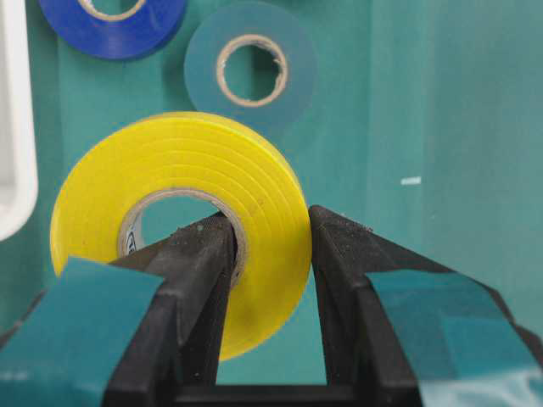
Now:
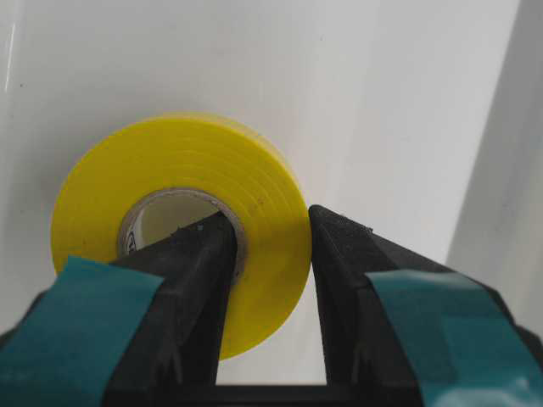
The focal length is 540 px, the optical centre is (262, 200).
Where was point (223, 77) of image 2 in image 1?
out of view
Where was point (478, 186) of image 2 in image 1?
out of view
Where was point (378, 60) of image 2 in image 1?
out of view
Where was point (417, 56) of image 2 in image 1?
out of view
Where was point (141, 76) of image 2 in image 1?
out of view
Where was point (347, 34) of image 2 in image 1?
out of view
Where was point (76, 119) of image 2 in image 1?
out of view
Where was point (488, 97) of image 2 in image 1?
out of view
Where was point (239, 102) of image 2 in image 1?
out of view
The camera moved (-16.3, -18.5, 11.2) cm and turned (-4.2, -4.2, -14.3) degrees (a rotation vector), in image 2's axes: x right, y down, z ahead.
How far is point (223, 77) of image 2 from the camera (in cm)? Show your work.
Same point in image 1: out of view, so can't triangulate
Estimated depth: about 17.0 cm
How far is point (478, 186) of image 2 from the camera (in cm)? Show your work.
Same point in image 1: out of view, so can't triangulate
Estimated depth: about 17.2 cm
